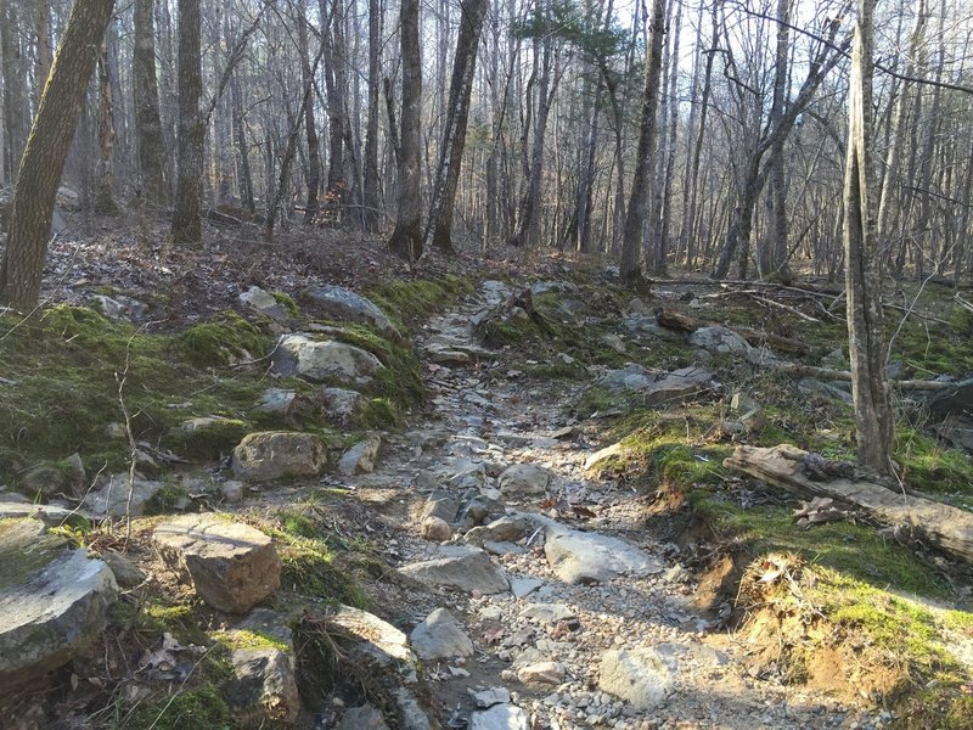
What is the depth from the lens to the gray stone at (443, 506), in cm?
475.8
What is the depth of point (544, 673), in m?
3.21
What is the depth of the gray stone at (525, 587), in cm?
405.9
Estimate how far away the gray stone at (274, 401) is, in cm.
570.7
